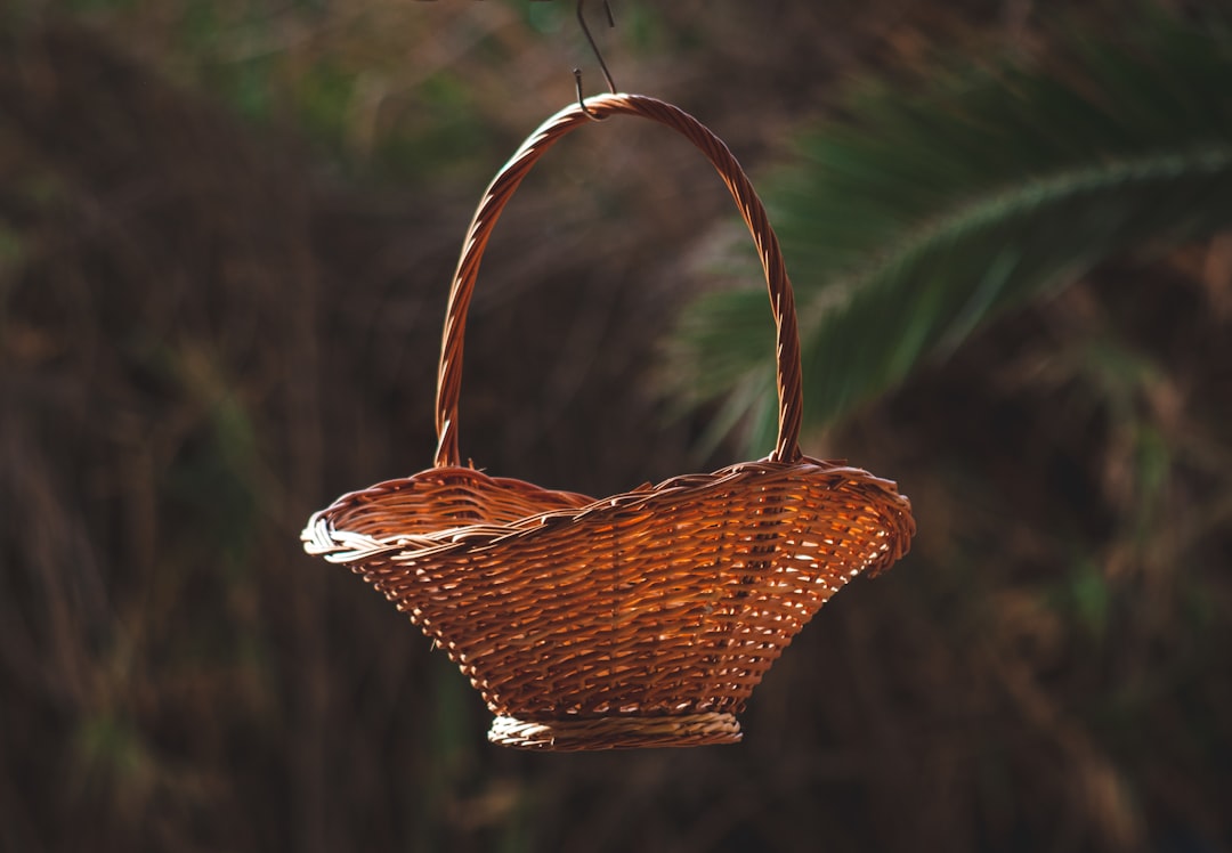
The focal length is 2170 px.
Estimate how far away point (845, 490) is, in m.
1.228
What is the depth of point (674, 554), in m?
1.214
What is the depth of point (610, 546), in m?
1.206
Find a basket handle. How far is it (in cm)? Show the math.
Position in the image: (505, 194)
Endpoints: (461, 260), (779, 260)
Span in pixels = 779 − 461 = 318 px
Actual span ≈ 18.8 cm
Distance = focal length × actual span ÷ span in pixels = 2170 × 18.8 ÷ 318 = 128.3 cm
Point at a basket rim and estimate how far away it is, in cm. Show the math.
Position in the image: (586, 505)
Endpoints: (301, 534), (892, 480)
Span in pixels = √((892 − 301)² + (534 − 480)²) = 593 px
Actual span ≈ 33.0 cm
Distance = focal length × actual span ÷ span in pixels = 2170 × 33.0 ÷ 593 = 120.8 cm
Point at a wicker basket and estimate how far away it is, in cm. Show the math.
Position in the image: (624, 558)
Endpoints: (451, 656), (796, 420)
Span in pixels = √((796 − 451)² + (656 − 420)²) = 418 px
Actual span ≈ 24.0 cm
Distance = focal length × actual span ÷ span in pixels = 2170 × 24.0 ÷ 418 = 124.6 cm
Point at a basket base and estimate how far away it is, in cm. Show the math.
Position in the image: (616, 732)
Endpoints: (488, 734), (739, 730)
Span in pixels = √((739 − 488)² + (734 − 730)²) = 251 px
Actual span ≈ 14.5 cm
Distance = focal length × actual span ÷ span in pixels = 2170 × 14.5 ÷ 251 = 125.4 cm
